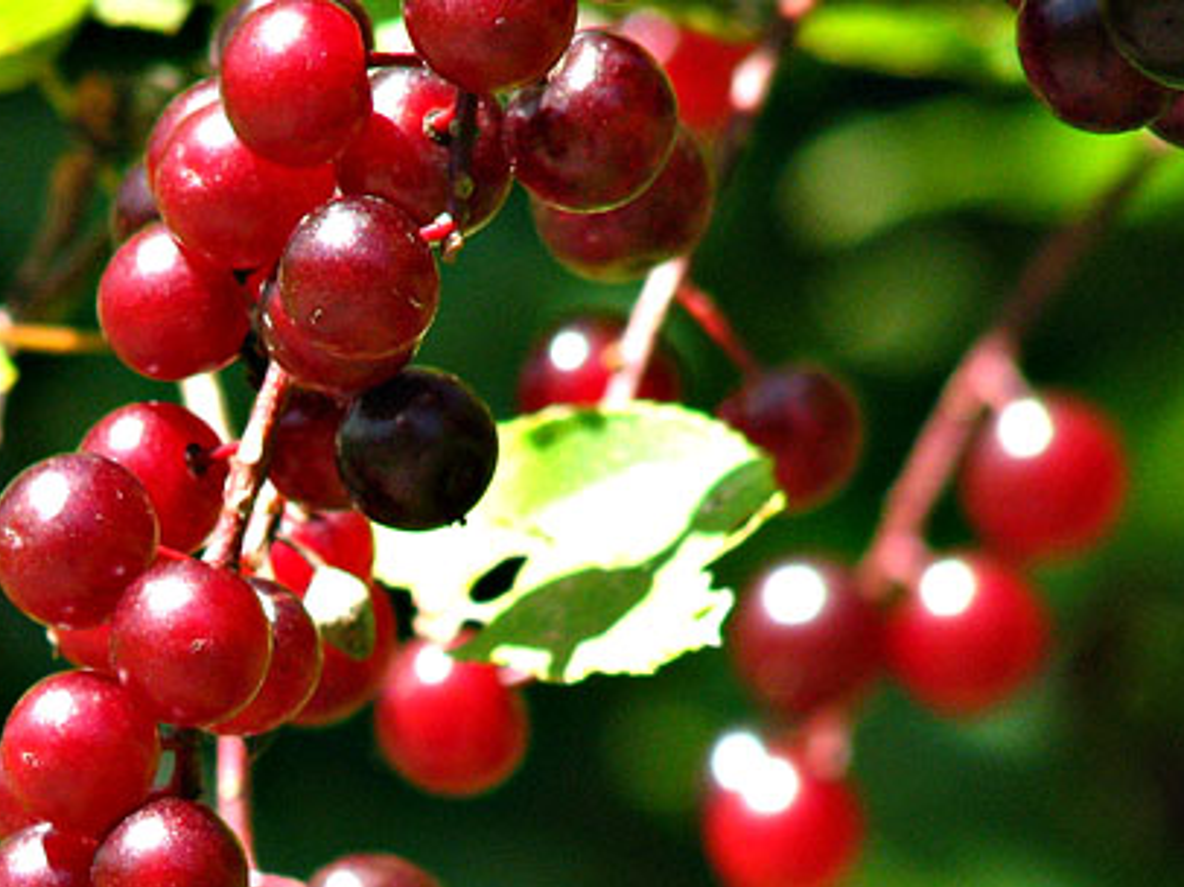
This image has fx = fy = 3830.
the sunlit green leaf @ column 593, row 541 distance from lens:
6.9 in.
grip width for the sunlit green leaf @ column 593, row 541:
0.7 in.
